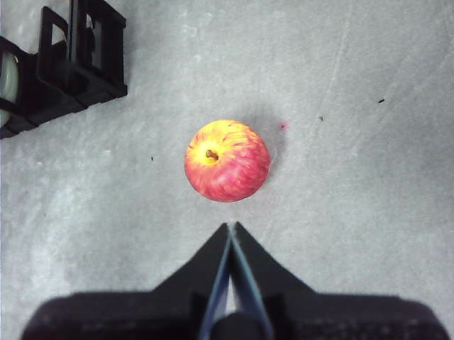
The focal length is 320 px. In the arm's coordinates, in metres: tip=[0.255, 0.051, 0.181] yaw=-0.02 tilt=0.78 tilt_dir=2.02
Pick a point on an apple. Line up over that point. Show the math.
Apple: pixel (228, 160)
Spot straight below the gripper: (309, 254)
Offset right in the picture ≈ -0.050 m
Offset up in the picture ≈ 0.073 m
Picture right, in the arm's axes = (cos(yaw), sin(yaw)) = (cos(-0.02), sin(-0.02)) = (1.000, -0.020)
Picture up, in the arm's axes = (-sin(yaw), cos(yaw)) = (0.020, 1.000)
Move = offset right × picture right + offset up × picture up = -0.050 × (1.000, -0.020) + 0.073 × (0.020, 1.000) = (-0.049, 0.074) m
Goal = tip + move = (0.255, 0.051) + (-0.049, 0.074) = (0.206, 0.125) m
Length of the move = √((-0.049)² + 0.074²) = 0.089 m
Lined up before moving (within 0.02 m)? 0.089 ≥ 0.02, so no
